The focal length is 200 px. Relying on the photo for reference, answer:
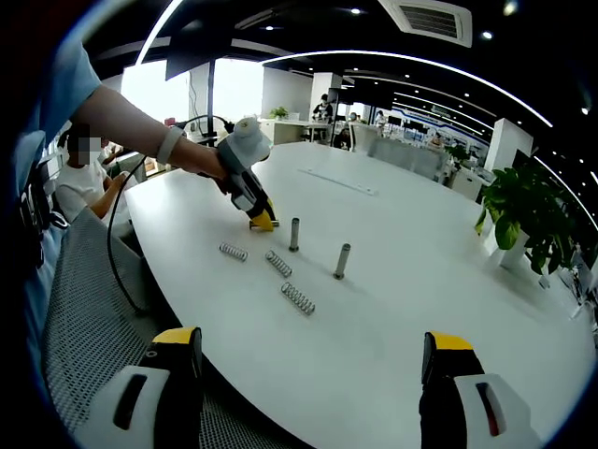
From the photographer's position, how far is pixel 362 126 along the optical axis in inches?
67.62

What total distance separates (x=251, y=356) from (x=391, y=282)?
0.763 ft

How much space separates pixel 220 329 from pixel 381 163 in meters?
1.111

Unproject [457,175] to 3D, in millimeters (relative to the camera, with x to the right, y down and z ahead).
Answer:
(2102, -905, 2115)

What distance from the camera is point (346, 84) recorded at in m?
4.265

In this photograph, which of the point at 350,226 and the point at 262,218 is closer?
the point at 262,218

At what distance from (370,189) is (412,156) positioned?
60.4cm

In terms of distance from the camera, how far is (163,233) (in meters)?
0.331

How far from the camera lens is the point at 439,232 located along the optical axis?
446mm

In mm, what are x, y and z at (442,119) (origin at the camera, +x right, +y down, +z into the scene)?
(3940, -3536, 4038)

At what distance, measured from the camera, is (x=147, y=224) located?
1.136 ft

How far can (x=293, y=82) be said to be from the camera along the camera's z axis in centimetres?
417.1

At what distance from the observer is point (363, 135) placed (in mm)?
1751

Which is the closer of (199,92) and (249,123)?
(249,123)

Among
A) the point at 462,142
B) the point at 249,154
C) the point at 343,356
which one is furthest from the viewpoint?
the point at 462,142

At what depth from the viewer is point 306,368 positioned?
17.9cm

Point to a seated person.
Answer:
[85, 179]

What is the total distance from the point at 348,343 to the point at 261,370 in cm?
10.3
